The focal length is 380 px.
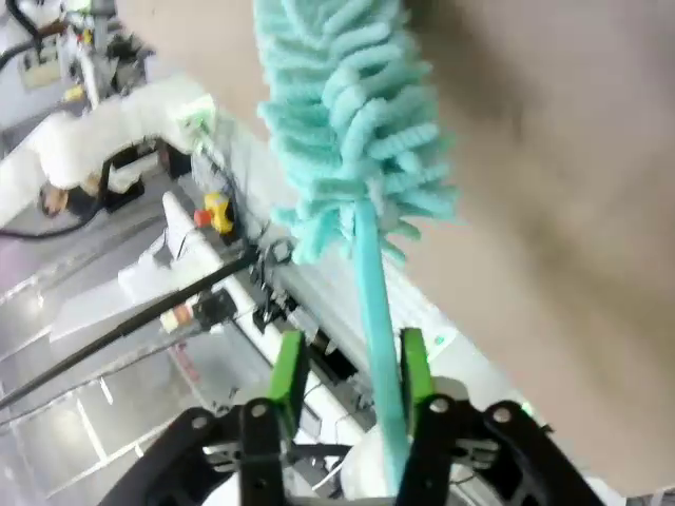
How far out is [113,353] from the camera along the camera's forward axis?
260.9cm

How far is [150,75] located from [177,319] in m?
1.594

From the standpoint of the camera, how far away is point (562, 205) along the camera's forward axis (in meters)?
0.194

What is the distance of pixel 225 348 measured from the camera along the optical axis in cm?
115.2

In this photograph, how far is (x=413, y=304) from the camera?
0.581 m

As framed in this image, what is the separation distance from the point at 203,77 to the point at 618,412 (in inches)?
23.25

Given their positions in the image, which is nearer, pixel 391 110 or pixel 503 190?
pixel 391 110

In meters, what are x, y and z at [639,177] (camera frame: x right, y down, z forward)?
(0.155, -0.042, 0.148)

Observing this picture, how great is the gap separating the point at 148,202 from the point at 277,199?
3585 mm

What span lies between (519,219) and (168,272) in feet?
3.036

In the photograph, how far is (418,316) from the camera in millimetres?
585

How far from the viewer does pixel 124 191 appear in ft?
8.119

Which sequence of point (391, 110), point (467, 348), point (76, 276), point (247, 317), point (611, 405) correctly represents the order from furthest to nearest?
1. point (76, 276)
2. point (247, 317)
3. point (467, 348)
4. point (611, 405)
5. point (391, 110)

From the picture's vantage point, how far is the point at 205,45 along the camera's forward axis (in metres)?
0.415

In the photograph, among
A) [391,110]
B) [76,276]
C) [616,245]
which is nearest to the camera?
[391,110]

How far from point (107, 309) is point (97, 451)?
211.7cm

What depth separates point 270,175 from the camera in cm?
72.9

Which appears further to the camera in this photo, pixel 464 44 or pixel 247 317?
pixel 247 317

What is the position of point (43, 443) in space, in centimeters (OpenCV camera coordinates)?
(-213.6, 133.1, 192.7)

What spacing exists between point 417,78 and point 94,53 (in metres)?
2.349

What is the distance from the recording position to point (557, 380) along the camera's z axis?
0.822 feet

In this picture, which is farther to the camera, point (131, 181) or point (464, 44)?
point (131, 181)

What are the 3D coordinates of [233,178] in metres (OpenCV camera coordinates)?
(-0.244, -0.191, 0.856)
